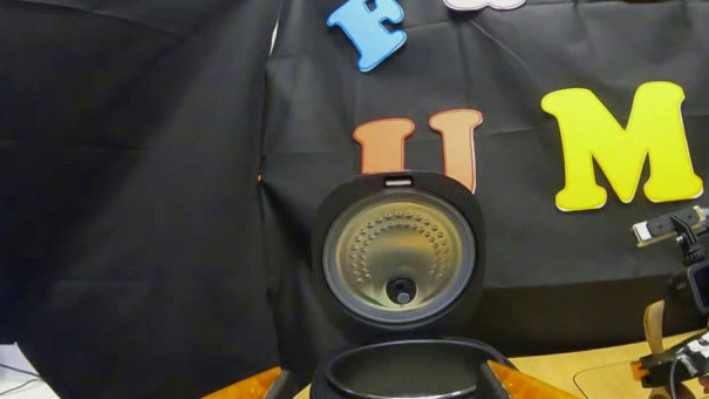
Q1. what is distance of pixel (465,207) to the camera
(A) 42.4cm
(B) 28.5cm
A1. A

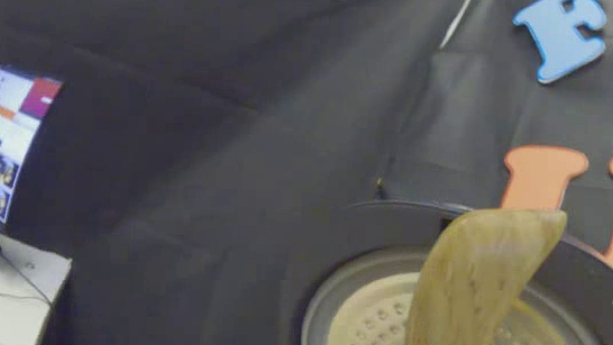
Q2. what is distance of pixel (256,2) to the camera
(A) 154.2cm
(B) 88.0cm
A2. B

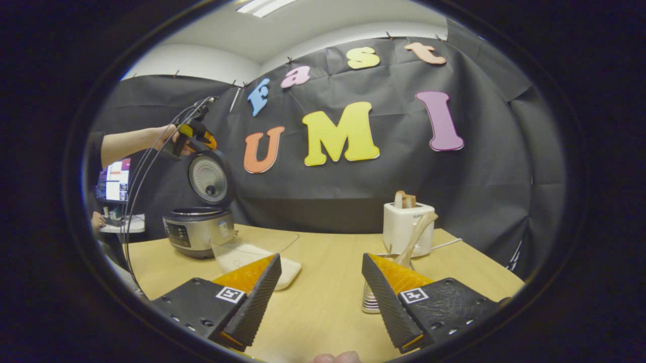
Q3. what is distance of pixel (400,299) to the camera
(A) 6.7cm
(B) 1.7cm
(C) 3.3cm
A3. A

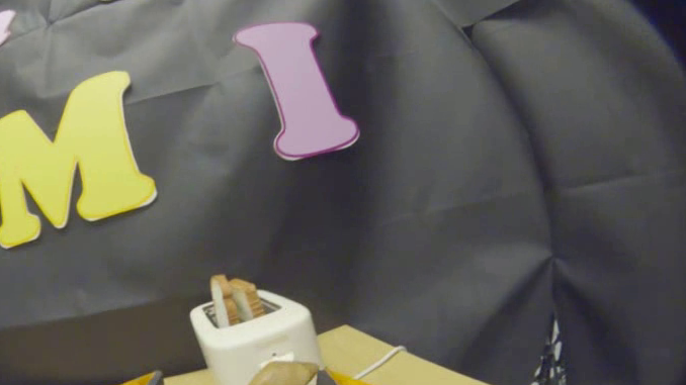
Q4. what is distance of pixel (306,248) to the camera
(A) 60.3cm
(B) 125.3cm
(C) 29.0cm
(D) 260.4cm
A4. A

